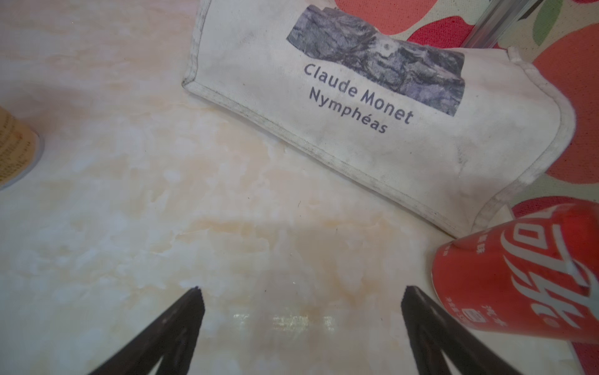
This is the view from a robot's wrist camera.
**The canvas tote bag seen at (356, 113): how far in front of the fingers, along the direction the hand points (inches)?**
about 5.5 inches

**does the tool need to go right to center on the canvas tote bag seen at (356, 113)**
yes

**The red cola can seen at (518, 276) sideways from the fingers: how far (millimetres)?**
right by 127 millimetres

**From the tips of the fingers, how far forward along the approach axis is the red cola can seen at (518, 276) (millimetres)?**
about 22 millimetres

